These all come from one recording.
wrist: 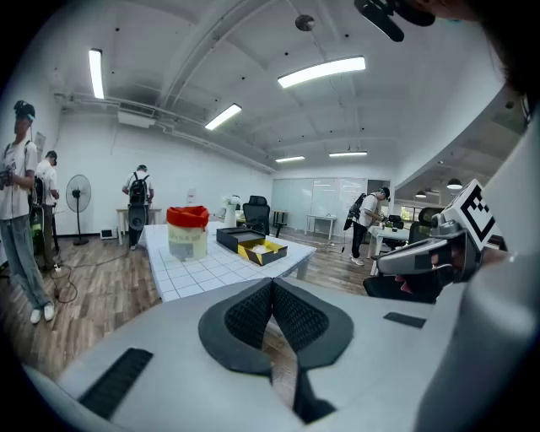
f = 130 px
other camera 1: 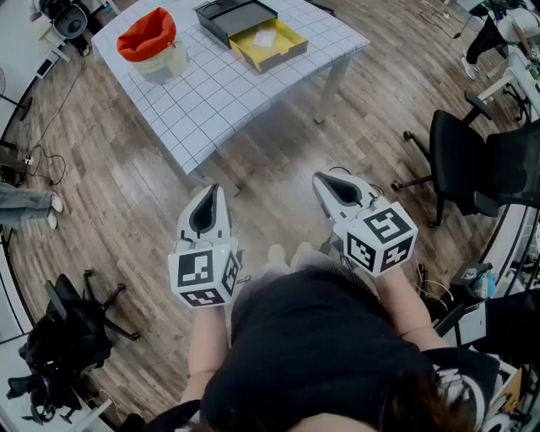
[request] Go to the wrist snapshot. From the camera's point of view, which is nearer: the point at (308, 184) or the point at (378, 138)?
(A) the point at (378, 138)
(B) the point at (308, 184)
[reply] A
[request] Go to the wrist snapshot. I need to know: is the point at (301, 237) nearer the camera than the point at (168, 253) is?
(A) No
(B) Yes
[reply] A
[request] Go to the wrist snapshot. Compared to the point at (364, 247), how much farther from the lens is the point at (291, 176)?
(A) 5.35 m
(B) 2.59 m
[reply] B
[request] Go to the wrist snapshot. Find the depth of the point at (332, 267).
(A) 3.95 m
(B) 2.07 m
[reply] B
